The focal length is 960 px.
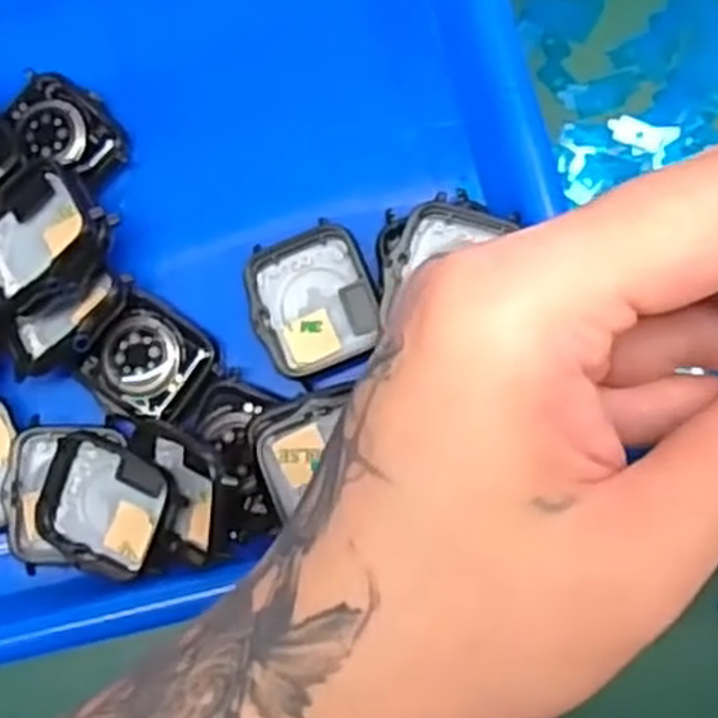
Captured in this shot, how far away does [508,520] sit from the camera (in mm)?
147

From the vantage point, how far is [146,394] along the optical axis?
0.302 metres

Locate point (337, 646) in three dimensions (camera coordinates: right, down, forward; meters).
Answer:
(-0.004, 0.047, 0.154)

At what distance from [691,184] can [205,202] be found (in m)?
0.204

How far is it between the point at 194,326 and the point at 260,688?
6.47 inches

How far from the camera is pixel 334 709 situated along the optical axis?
0.156 metres

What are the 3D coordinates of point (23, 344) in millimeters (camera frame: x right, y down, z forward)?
(-109, -5, 310)

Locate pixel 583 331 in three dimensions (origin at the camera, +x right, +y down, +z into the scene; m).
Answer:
(0.034, -0.004, 0.145)

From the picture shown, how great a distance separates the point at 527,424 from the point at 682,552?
3.5 cm

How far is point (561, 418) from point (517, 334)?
16mm

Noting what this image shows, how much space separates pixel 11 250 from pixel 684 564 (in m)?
0.234

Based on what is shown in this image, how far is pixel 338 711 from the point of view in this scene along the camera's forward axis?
0.156 meters

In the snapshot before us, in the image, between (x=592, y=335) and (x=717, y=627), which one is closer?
(x=592, y=335)

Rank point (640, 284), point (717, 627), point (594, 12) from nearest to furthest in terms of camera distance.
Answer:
point (640, 284), point (717, 627), point (594, 12)

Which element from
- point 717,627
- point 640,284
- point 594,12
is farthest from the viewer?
point 594,12

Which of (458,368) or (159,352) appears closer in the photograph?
(458,368)

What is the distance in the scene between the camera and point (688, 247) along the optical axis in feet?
0.468

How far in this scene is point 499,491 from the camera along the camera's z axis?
0.146 m

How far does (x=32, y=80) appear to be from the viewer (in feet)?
1.059

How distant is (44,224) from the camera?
307mm

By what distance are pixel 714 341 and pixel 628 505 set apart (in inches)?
1.92

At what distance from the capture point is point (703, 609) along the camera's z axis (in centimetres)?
28.7
